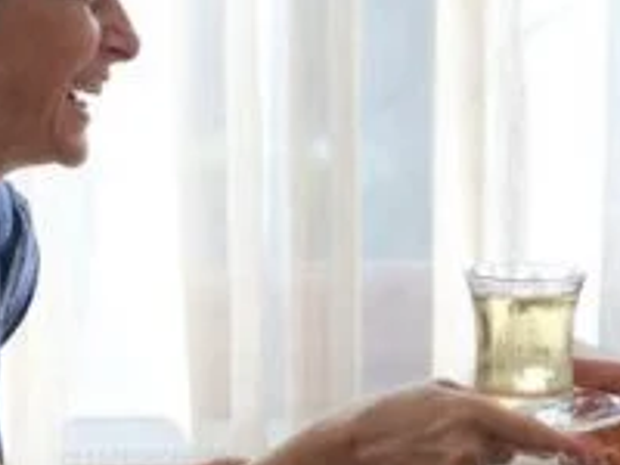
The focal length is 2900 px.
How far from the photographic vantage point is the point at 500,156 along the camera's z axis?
117 inches

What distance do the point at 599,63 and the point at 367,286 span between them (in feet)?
1.16

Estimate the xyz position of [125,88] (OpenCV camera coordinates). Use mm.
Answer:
(-189, -149, 3025)

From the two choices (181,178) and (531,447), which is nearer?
(531,447)

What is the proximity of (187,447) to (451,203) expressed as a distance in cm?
39

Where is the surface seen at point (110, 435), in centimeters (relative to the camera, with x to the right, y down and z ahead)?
(-21, 22, 313)

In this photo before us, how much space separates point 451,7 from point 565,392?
105cm

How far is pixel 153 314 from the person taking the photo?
310cm

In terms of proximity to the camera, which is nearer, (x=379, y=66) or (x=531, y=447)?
(x=531, y=447)

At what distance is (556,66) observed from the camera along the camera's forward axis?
9.78 feet

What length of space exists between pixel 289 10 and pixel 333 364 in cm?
37

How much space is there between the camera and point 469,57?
2962 millimetres

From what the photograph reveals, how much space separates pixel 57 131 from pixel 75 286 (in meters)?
0.96

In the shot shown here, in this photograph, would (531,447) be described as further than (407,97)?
No

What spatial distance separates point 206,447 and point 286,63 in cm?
42

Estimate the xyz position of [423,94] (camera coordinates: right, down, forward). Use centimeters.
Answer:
(12, -14, 303)

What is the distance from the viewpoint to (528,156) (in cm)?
297

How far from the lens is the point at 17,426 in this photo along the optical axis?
9.96ft

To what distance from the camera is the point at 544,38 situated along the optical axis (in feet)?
9.75

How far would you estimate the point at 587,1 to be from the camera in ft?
9.74

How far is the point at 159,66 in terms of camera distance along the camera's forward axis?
3015 millimetres
